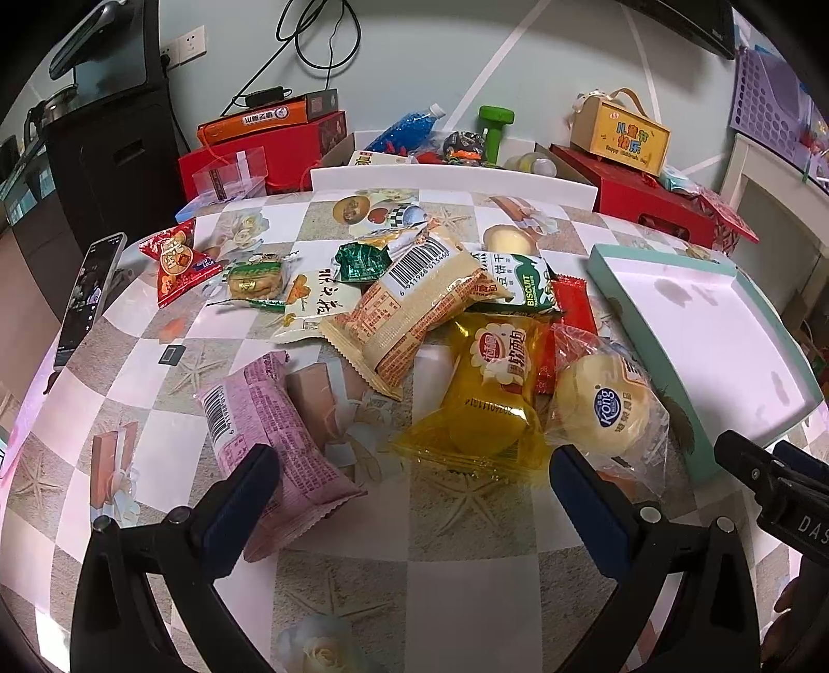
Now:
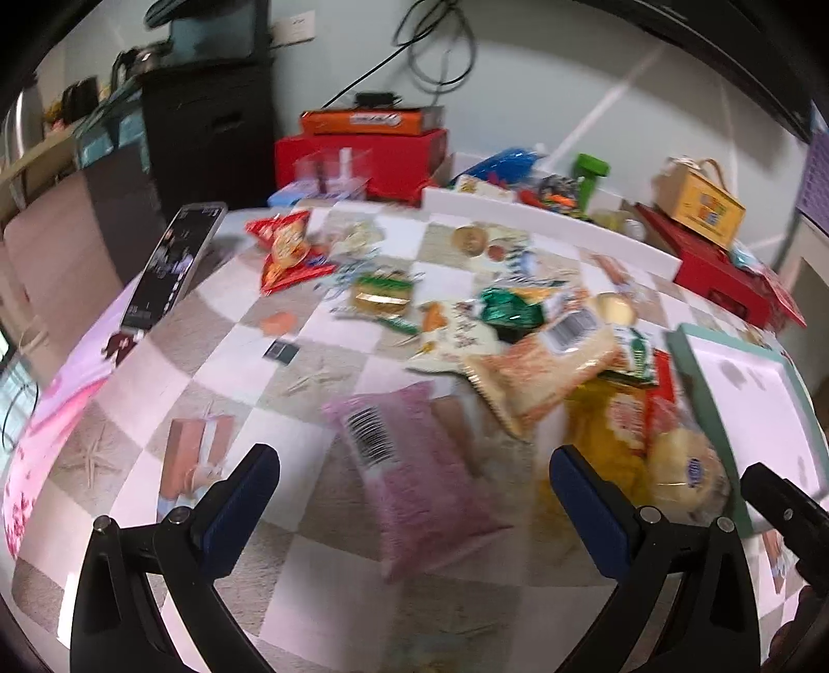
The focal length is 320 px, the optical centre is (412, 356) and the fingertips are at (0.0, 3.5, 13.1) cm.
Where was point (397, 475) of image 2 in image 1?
[233, 446]
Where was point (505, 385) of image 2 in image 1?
[356, 340]
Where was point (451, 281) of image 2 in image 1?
[329, 252]
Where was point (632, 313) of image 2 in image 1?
[528, 242]
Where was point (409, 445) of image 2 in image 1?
[245, 415]
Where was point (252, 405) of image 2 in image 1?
[149, 408]
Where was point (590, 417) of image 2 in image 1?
[461, 358]
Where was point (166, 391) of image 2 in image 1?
[87, 413]
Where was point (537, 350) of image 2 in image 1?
[379, 294]
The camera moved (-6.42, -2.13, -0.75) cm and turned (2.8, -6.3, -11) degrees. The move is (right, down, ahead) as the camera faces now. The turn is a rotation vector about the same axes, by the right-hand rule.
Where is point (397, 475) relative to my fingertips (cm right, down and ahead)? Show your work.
Match in image 1: (233, 446)
Lens distortion: too large to triangulate
Depth by eye ≈ 13.3 cm
Right of the camera ≈ -0.7 cm
Down from the camera ≈ 5.2 cm
From the fingertips = (right, down, depth) − fingertips = (-0.7, 5.2, 13.3) − (0.0, 3.5, 13.1) = (-0.7, 1.7, 0.2) cm
If I closed now, would that point be between the fingertips? maybe
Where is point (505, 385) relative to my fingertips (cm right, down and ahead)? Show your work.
Match in image 1: (356, 340)
Lens distortion: small
Corrected for the turn = (356, 340) rotated by (-2.8, 6.3, 11) degrees = (394, 349)
Disparity in x = 394 − 505 = -111 px
Pixels from centre = 394 − 412 = -18 px
Depth = (focal length × move right − pixels from centre × move ahead) ÷ disparity = (320 × (-6.42) − (-18) × (-0.75)) ÷ (-111) = (-2054.4 − 13.5) ÷ (-111) = -2067.9 ÷ (-111) = 18.6 cm
Right of the camera ≈ 5.6 cm
Down from the camera ≈ 1.8 cm
From the fingertips = (right, down, depth) − fingertips = (5.6, 1.8, 18.6) − (0.0, 3.5, 13.1) = (5.6, -1.7, 5.5) cm
If I closed now, would that point be between the fingertips? no
